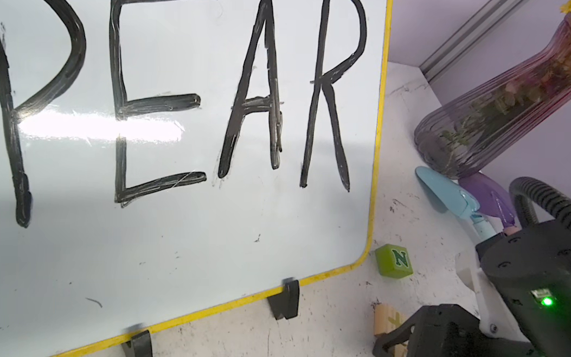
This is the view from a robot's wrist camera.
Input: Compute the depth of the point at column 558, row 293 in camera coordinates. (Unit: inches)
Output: 8.5 in
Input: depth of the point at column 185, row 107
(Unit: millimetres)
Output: 241 mm
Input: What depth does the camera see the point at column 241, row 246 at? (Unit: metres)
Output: 0.290 m
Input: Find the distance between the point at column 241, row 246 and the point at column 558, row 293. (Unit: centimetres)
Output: 18.2 cm
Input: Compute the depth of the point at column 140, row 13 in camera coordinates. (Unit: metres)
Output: 0.211 m
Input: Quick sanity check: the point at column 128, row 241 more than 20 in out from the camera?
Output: no
